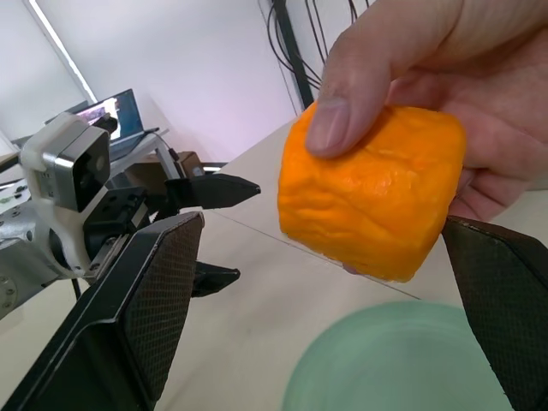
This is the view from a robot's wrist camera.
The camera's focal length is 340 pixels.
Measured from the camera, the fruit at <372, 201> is 3.8 in away.
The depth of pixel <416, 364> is 10.5 in.
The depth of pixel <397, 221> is 3.8 in.
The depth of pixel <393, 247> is 3.9 in.
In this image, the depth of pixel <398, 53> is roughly 3.7 in.
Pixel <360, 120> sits 3.6 in from the camera.
